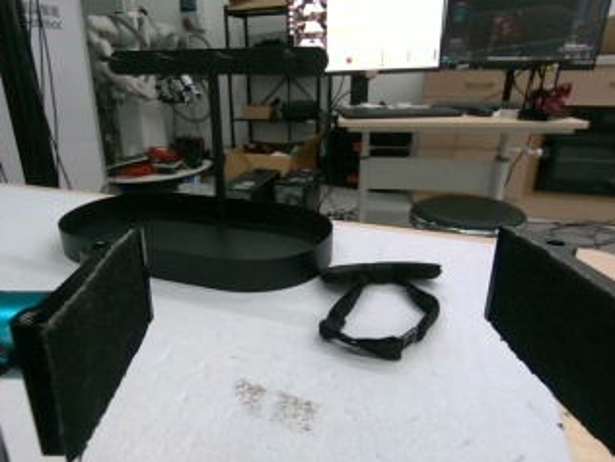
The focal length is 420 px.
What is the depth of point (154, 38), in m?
3.05
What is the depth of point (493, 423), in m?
0.22
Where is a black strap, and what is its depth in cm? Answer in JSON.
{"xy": [361, 273], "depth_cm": 35.1}
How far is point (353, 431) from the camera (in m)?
0.22
